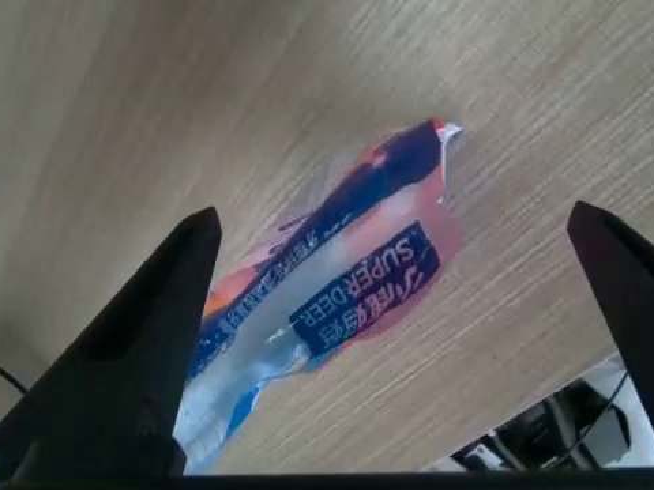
1. I need the actual distance from the spot at pixel (7, 199) to the spot at pixel (258, 157), not the on-screen one. Measure in inches. Number only.
10
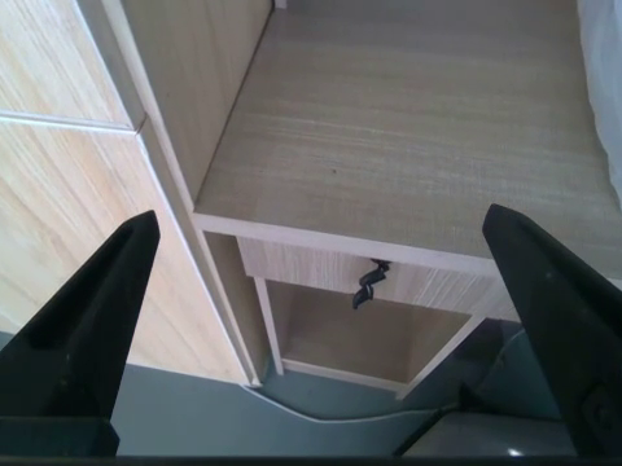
2. I need the actual distance from the key at pixel (368, 281) to the spot at pixel (463, 234), not the on-screen one. Measure in inches. Number only.
4
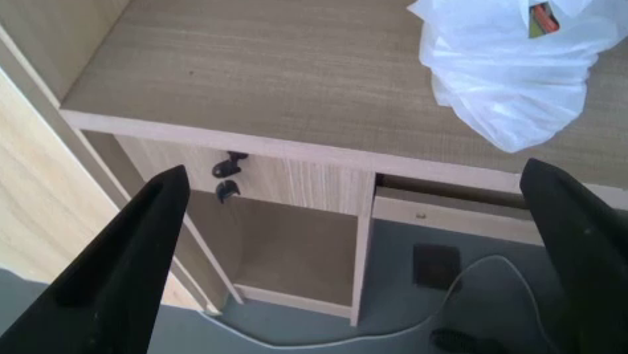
3. I need the actual distance from the bag at pixel (518, 41) to the spot at pixel (500, 255), not the on-screen one. Measure in inches. Number only.
33
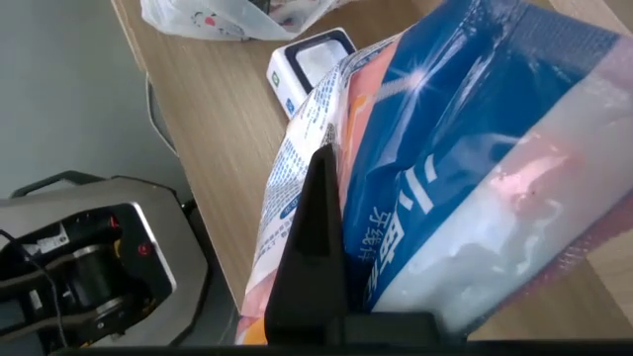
4. I need the actual distance from the spot at pixel (34, 117) to the spot at pixel (221, 42), not the on-screen one. Measure in inches. Number only.
37
